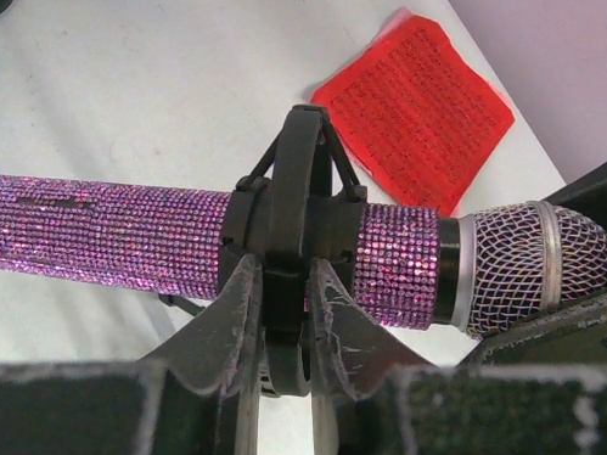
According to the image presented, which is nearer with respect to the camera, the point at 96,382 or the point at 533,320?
the point at 96,382

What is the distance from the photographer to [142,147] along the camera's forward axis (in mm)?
455

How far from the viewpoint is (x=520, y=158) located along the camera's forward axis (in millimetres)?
732

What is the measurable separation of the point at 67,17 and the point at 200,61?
126 mm

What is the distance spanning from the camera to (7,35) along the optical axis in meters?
0.43

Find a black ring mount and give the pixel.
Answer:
(302, 198)

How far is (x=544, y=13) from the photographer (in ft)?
2.43

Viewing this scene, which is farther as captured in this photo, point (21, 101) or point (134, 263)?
point (21, 101)

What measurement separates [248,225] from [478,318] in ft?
0.24

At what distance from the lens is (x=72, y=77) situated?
444mm

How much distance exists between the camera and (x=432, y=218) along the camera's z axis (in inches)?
6.55

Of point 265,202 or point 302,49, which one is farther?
point 302,49

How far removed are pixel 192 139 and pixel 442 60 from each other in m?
0.40

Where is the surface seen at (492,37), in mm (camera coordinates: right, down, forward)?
(294, -298, 806)

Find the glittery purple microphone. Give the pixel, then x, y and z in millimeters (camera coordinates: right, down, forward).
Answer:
(95,235), at (-70, 3, 174)

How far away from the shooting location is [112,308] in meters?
0.40

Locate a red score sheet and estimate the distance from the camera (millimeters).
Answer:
(411, 107), 651 millimeters

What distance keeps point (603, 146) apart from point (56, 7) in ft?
2.39

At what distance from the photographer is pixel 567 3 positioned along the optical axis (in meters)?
0.71

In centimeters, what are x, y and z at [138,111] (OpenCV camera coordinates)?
(-15.0, -10.5, 46.5)
